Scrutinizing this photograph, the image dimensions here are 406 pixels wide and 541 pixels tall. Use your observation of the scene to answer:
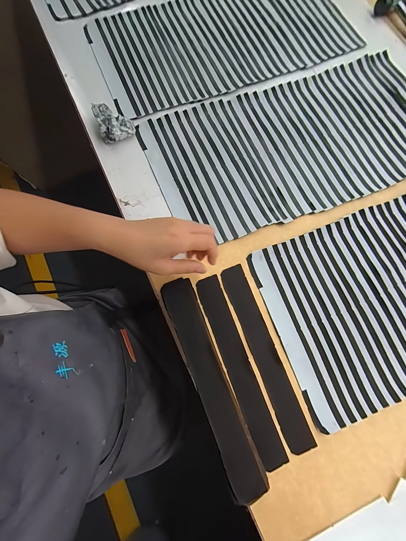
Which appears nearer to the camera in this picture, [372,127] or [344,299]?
[344,299]

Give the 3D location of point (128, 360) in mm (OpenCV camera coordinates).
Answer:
(-136, 164, 383)

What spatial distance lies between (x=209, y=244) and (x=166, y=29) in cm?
46.1

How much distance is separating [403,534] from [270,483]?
15.5 cm

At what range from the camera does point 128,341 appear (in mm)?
418

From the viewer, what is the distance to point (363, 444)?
0.918 feet

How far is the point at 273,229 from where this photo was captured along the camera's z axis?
34.0cm

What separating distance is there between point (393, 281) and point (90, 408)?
451mm

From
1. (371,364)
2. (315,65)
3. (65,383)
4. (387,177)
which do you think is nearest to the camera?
(65,383)

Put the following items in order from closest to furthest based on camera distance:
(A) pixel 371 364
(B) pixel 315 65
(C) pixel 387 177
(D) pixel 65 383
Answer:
(D) pixel 65 383 → (A) pixel 371 364 → (C) pixel 387 177 → (B) pixel 315 65

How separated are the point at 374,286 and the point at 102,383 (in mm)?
412

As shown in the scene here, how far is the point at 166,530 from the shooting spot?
0.808 metres

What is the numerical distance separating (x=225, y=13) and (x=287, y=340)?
0.647m

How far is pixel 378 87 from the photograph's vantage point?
0.404 m

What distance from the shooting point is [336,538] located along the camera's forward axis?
0.249 m

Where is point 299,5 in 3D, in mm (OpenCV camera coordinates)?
(200, -552, 440)

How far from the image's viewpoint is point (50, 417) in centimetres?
19.6

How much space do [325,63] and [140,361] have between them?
691 mm

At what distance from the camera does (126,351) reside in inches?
15.53

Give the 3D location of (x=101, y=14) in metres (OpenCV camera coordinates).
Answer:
(-0.202, -0.510, 0.421)

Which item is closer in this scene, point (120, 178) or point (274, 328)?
point (274, 328)

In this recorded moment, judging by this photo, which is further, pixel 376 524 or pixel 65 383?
pixel 376 524

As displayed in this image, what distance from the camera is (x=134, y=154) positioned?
0.354m
